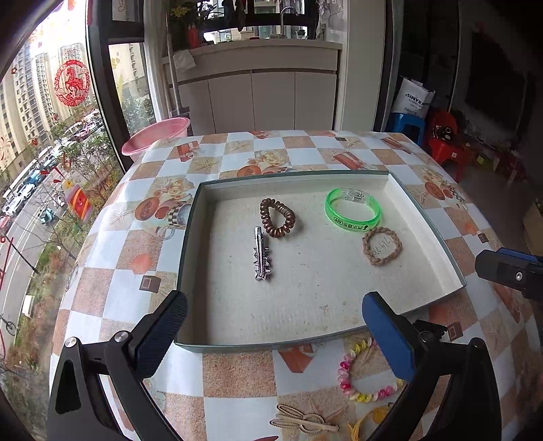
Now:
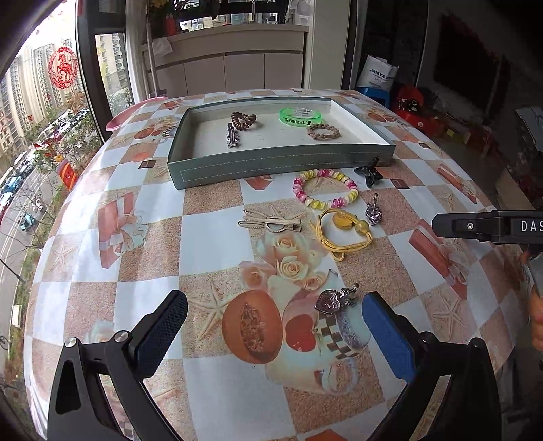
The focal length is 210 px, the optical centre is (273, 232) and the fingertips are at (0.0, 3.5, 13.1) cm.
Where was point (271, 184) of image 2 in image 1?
[312, 362]
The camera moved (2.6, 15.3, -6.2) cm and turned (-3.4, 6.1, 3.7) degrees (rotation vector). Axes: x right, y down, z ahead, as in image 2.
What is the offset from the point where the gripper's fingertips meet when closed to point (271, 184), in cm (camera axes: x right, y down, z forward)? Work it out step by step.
Same point in image 1: (312, 362)
Lens distortion: too large to triangulate
Depth: about 22.5 cm
Right of the camera: about -0.3 cm
Down from the camera: about -5.3 cm
Offset = (right, down, depth) - fingertips = (-0.3, -5.3, 22.5) - (0.0, 3.5, 13.1) = (-0.3, -8.8, 9.4) cm
Is that point where the fingertips would close? no
